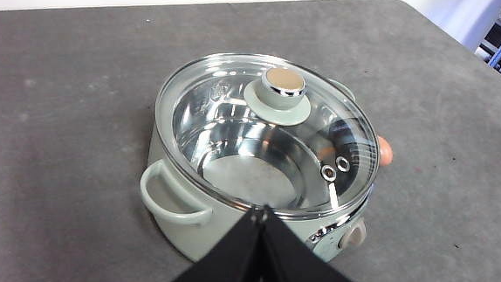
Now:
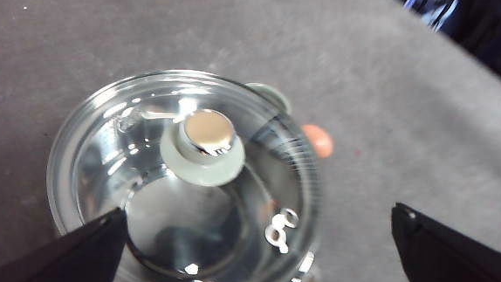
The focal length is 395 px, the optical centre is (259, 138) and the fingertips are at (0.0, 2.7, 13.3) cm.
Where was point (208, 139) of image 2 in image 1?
[283, 86]
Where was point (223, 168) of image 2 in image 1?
[291, 113]
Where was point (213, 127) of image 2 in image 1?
[288, 79]
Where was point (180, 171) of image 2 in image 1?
[257, 110]
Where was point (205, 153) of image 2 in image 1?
[279, 94]
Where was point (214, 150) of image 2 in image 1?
[286, 93]
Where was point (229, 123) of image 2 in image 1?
[301, 79]
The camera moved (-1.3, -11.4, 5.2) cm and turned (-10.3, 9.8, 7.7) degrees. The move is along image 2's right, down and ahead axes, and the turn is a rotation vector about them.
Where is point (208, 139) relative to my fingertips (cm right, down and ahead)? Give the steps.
Match in image 1: (283, 86)
Lens distortion: small
Without the rotation = (283, 86) rotated by (10.3, -9.8, -7.7) degrees = (202, 12)
Disparity in y = 12 - 139 = -127 px
Pixels from centre = 12 - 138 = -126 px
Depth = (focal length × move down - pixels from centre × move ahead) / disparity = (395 × (-11.4) - (-126) × 5.2) / (-127) = (-4503 - (-655.2)) / (-127) = -3847.8 / (-127) = 30.3 cm
Right of the camera = (x - centre x) × depth / focal length = (208 - 259) × 30.3 / 395 = -3.9 cm
Down from the camera = (y - centre y) × depth / focal length = (139 - 138) × 30.3 / 395 = 0.1 cm
From the fingertips = (right, down, depth) - fingertips = (-3.9, 0.1, 30.3) - (0.0, 2.7, 13.3) = (-3.9, -2.6, 17.0) cm
Between the fingers? no
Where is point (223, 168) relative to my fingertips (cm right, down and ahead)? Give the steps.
Match in image 1: (291, 113)
Lens distortion: small
Without the rotation = (291, 113) rotated by (10.3, -9.8, -7.7) degrees = (215, 40)
Disparity in y = 40 - 168 = -128 px
Pixels from centre = 40 - 138 = -98 px
Depth = (focal length × move down - pixels from centre × move ahead) / disparity = (395 × (-11.4) - (-98) × 5.2) / (-128) = (-4503 - (-509.6)) / (-128) = -3993.4 / (-128) = 31.2 cm
Right of the camera = (x - centre x) × depth / focal length = (223 - 259) × 31.2 / 395 = -2.8 cm
Down from the camera = (y - centre y) × depth / focal length = (168 - 138) × 31.2 / 395 = 2.4 cm
From the fingertips = (right, down, depth) - fingertips = (-2.8, 2.4, 31.2) - (0.0, 2.7, 13.3) = (-2.8, -0.3, 17.9) cm
Between the fingers? no
